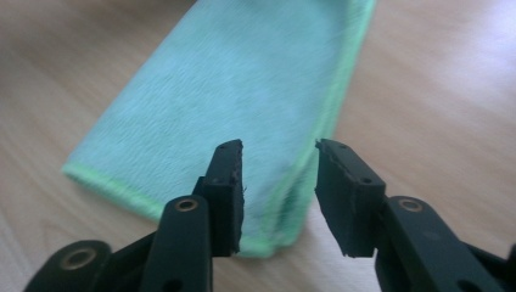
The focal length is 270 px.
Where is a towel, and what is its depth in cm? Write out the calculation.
Location: (242, 77)
Opposite edges: (139, 69), (330, 135)
Size in the image = √((330 - 139)² + (135 - 69)²) = 202 px
Real size ≈ 13.4 cm
Distance = focal length · real size / size in the image = 270 · 13.4 / 202 = 17.9 cm
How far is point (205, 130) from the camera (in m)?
0.159
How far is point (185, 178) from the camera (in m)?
0.145
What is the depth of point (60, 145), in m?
0.156
